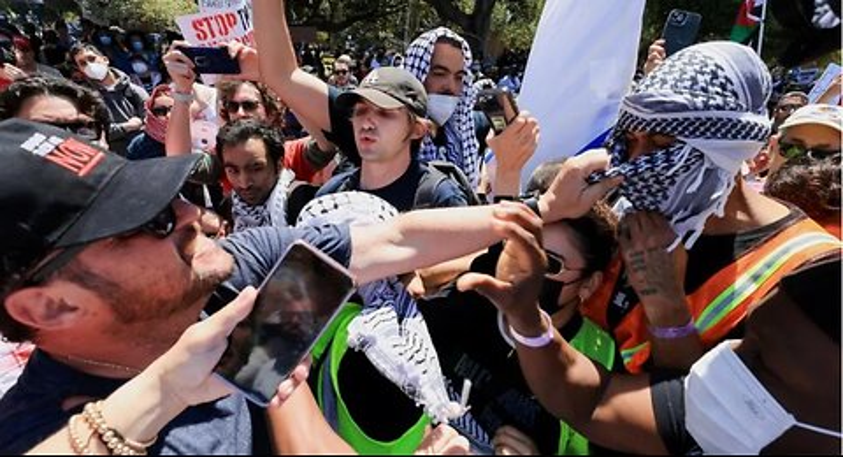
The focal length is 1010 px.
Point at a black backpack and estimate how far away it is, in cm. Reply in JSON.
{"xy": [438, 178], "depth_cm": 254.8}
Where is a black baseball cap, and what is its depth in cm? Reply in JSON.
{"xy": [389, 92], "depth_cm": 259.7}
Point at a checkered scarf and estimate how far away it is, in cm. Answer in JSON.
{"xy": [389, 313], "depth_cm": 194.4}
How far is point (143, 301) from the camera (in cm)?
170.4
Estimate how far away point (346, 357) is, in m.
1.897
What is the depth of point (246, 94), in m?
3.479
